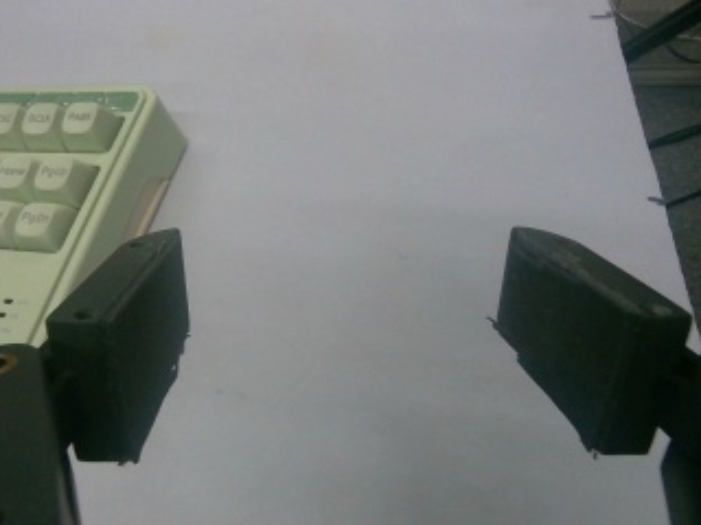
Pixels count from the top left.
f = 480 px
**Question:** Which one is less deep in the scene, pixel <513, 425> or pixel <130, 189>?
**Answer:** pixel <513, 425>

**Question:** Which one is less deep in the scene, pixel <185, 165> or pixel <66, 147>?
**Answer:** pixel <66, 147>

**Question:** Which one is less deep in the scene, pixel <614, 75> or pixel <171, 488>?
**Answer:** pixel <171, 488>

**Question:** Taking 50 centimeters as the threshold, is pixel <95, 101> beyond it from the camera?
**Answer:** No.

**Question:** Calculate the distance from pixel <66, 147> to pixel <185, 165>. Report lengths in centimetres. Number only.
**Answer:** 5.1

**Question:** I need the actual distance from pixel <614, 75> to pixel <513, 425>, not the on-screen one. Report lengths in centimetres. Number only.
**Answer:** 16.5

